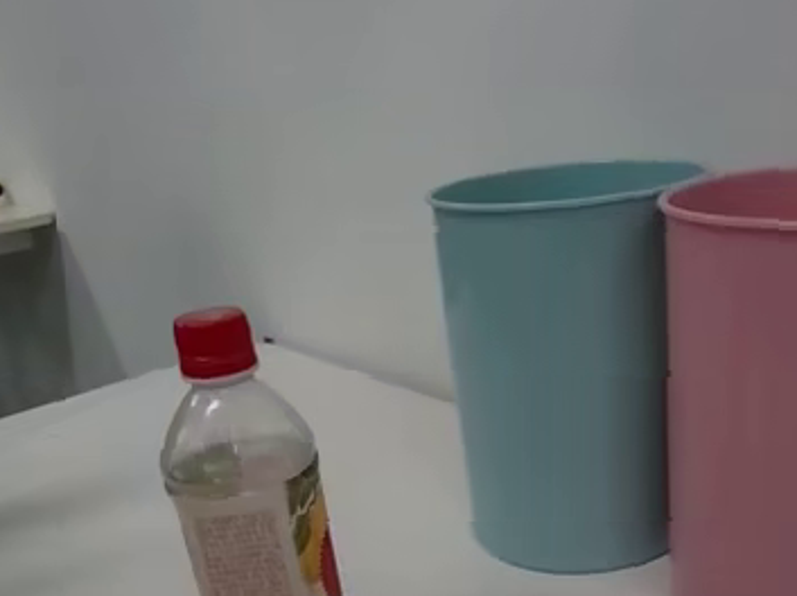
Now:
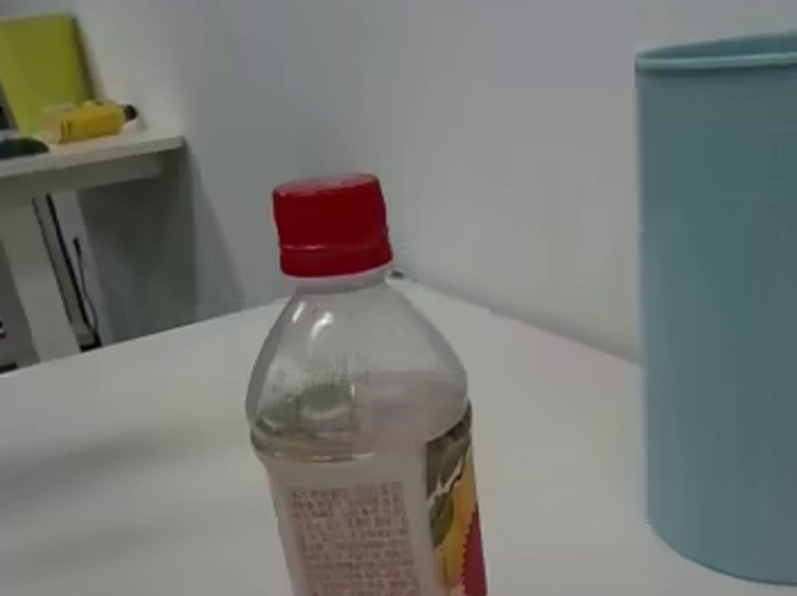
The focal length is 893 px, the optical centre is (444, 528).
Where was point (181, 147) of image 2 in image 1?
[52, 223]
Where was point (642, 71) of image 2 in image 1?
[436, 208]
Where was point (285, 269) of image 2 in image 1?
[184, 373]
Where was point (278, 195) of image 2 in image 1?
[177, 325]
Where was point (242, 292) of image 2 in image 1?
[119, 359]
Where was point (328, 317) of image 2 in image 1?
[216, 402]
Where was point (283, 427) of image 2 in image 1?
[188, 477]
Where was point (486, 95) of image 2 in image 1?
[331, 190]
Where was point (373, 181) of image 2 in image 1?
[240, 314]
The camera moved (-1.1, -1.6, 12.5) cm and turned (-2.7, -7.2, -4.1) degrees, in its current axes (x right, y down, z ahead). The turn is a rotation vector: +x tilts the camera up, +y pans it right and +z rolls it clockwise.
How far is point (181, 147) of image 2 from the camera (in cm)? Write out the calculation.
Same point in image 1: (52, 223)
Lens distortion: small
With the camera's turn undone = (52, 223) rotated by (2.7, 7.2, 4.1) degrees = (197, 167)
Shift in y = 167 - 147 = 20 px
Pixels from centre = 167 - 528 = -361 px
Depth = (focal length * move down - pixels from centre * move ahead) / shift = (893 * (-1.6) - (-361) * 12.5) / 20 = (-1428.8 - (-4512.5)) / 20 = 3083.7 / 20 = 154.2 cm
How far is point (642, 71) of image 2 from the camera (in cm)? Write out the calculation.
Same point in image 1: (436, 208)
Lens distortion: small
With the camera's turn undone = (436, 208) rotated by (2.7, 7.2, 4.1) degrees = (575, 161)
Shift in y = 161 - 71 = 90 px
Pixels from centre = 161 - 528 = -367 px
Depth = (focal length * move down - pixels from centre * move ahead) / shift = (893 * (-1.6) - (-367) * 12.5) / 90 = (-1428.8 - (-4587.5)) / 90 = 3158.7 / 90 = 35.1 cm
